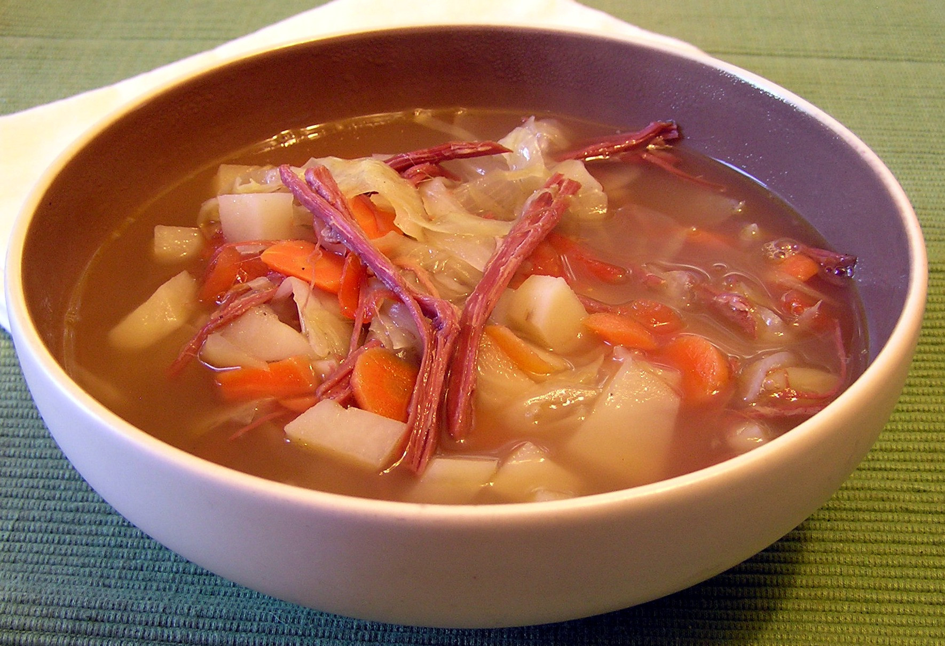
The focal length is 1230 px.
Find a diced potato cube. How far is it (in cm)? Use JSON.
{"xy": [629, 425], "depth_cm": 21.5}
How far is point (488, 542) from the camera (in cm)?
17.0
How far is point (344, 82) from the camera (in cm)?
28.9
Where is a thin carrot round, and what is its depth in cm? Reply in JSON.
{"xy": [384, 383], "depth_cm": 21.5}
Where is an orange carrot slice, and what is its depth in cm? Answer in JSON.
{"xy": [268, 380], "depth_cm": 22.0}
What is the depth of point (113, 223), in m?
0.255
